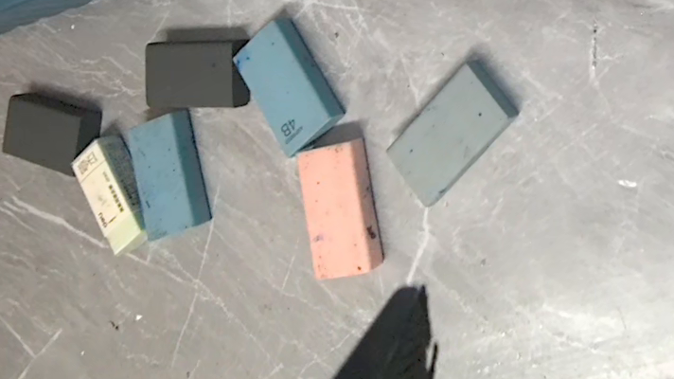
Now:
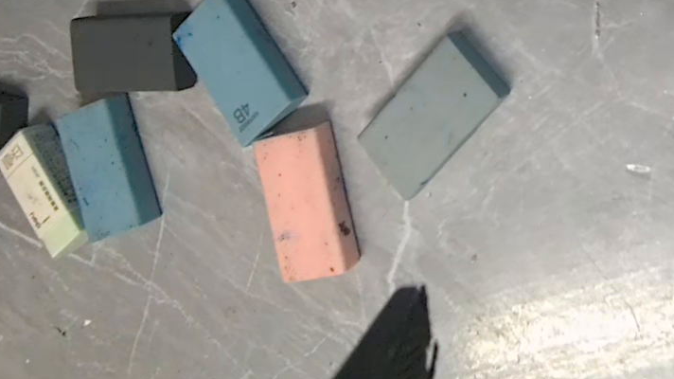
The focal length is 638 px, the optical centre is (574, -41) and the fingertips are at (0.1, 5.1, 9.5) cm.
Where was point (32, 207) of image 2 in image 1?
[101, 208]
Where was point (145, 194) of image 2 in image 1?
[199, 199]
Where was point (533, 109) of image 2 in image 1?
[537, 130]
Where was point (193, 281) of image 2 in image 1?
[235, 280]
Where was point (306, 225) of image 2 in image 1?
[338, 229]
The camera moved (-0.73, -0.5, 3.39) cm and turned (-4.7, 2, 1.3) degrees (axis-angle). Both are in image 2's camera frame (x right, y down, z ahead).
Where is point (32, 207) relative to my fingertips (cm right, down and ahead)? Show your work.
Same point in image 1: (101, 208)
Lens distortion: small
With the camera's turn undone = (101, 208) rotated by (4.7, -2, -1.3) degrees = (85, 166)
Parallax in x = 85 - 32 = 53 px
Pixels from centre = 85 - 574 = -489 px
Depth = (focal length * move right - pixels from centre * move ahead) / parallax = (638 * (-0.73) - (-489) * 3.39) / 53 = (-465.74 - (-1657.71)) / 53 = 1191.97 / 53 = 22.5 cm
Right of the camera ~ -19.1 cm
Down from the camera ~ 8.2 cm
From the fingertips = (right, down, depth) - fingertips = (-19.1, 8.2, 22.5) - (0.1, 5.1, 9.5) = (-19.2, 3.1, 13.0) cm
Between the fingers? no
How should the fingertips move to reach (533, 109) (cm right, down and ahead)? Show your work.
Same point in image 1: (537, 130)
Lens distortion: small, but non-square pixels can throw off triangulation
Depth ~ 19.5 cm
Right of the camera ~ -1.3 cm
Down from the camera ~ 4.3 cm
From the fingertips = (right, down, depth) - fingertips = (-1.3, 4.3, 19.5) - (0.1, 5.1, 9.5) = (-1.4, -0.8, 10.0) cm
Between the fingers? no
